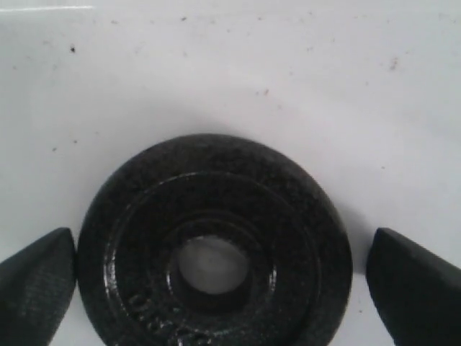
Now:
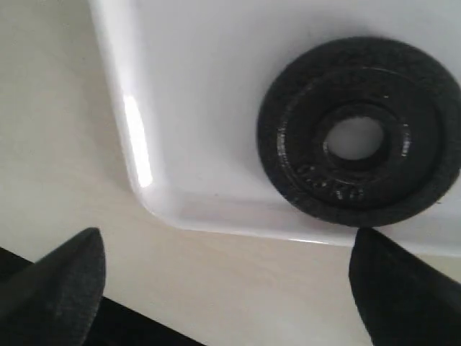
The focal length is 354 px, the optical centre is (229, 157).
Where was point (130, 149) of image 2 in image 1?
out of view
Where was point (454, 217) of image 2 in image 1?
out of view
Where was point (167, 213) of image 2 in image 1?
out of view
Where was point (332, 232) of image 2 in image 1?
out of view
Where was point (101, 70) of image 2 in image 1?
out of view
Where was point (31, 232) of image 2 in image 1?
out of view
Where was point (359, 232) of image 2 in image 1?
on the gripper
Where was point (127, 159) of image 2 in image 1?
out of view
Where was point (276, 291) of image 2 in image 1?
out of view
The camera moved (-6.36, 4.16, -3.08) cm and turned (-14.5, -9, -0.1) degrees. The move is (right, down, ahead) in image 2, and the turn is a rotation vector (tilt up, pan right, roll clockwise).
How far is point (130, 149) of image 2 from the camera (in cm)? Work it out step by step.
Match in image 1: out of view, so can't triangulate
Estimated depth: about 20.7 cm
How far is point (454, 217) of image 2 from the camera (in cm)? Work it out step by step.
Match in image 1: out of view, so can't triangulate
Estimated depth: about 18.0 cm
